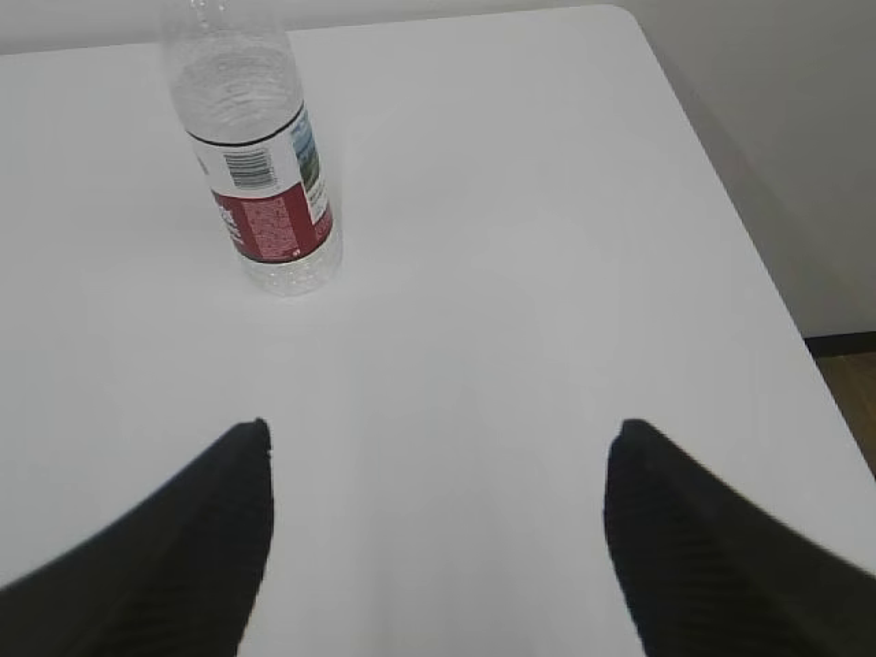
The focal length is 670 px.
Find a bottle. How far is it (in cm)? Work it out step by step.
Location: (229, 65)
Endpoints: (197, 156), (309, 126)
Span in pixels = sqrt((309 - 197)**2 + (156 - 126)**2) = 116 px
True span ~ 5.8 cm
Depth = focal length * true span / span in pixels = 670 * 5.8 / 116 = 33.5 cm
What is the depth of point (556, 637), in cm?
29.1
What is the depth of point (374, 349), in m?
0.391
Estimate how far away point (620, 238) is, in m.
0.442
